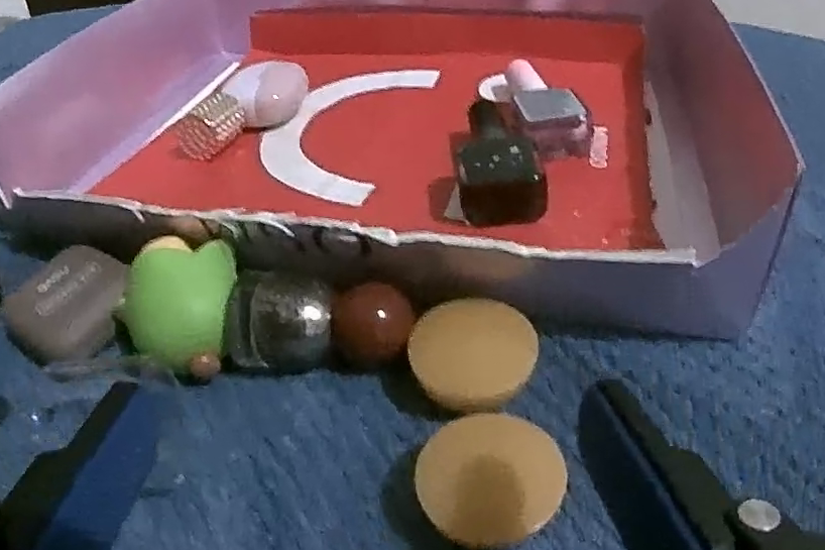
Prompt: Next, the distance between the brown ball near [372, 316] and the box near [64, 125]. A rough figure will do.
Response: The segment joining the brown ball near [372, 316] and the box near [64, 125] has a length of 209 millimeters.

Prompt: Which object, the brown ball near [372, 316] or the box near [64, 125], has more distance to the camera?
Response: Comparing how far the brown ball near [372, 316] and the box near [64, 125] are from the camera, the farther is the box.

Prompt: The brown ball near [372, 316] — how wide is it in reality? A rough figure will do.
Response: The physical width of the brown ball near [372, 316] comes out to 25 millimeters.

